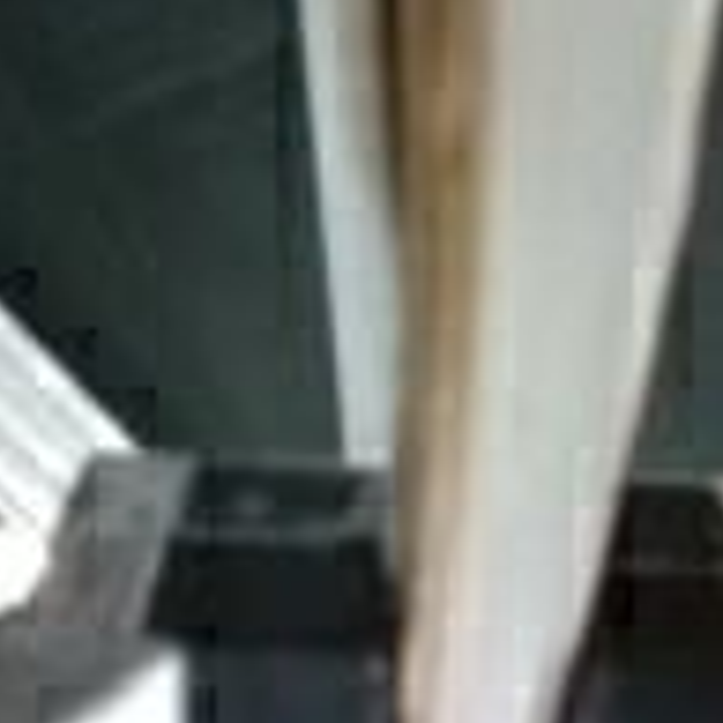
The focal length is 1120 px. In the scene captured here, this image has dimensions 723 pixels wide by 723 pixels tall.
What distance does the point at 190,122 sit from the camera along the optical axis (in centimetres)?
57.7

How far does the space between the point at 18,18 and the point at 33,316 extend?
206 millimetres

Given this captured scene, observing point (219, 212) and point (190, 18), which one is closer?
point (190, 18)

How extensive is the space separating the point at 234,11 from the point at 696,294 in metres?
0.251

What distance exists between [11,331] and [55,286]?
0.250m

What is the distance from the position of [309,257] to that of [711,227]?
8.51 inches

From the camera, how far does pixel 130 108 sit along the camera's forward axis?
0.581 meters

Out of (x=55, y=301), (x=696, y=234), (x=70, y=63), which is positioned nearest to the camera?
(x=696, y=234)

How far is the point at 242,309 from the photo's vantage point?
657 mm

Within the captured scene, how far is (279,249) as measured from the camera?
618mm

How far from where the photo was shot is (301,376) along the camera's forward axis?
2.240ft

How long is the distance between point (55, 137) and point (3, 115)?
29 millimetres

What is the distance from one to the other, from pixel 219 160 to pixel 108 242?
102mm

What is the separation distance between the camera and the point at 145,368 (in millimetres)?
718

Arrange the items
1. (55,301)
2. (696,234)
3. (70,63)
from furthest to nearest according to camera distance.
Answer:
1. (55,301)
2. (70,63)
3. (696,234)

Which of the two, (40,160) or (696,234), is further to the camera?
(40,160)

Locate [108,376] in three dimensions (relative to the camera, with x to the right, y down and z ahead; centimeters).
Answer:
(-16.3, 1.0, 73.3)

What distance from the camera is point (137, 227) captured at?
0.636 m

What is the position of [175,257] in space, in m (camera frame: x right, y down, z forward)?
(-0.105, -0.059, 0.643)

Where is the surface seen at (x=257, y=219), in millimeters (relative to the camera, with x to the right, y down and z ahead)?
(-56, -76, 607)

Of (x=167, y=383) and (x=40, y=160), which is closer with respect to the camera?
(x=40, y=160)

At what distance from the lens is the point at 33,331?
72.2cm

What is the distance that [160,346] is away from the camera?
0.699 metres
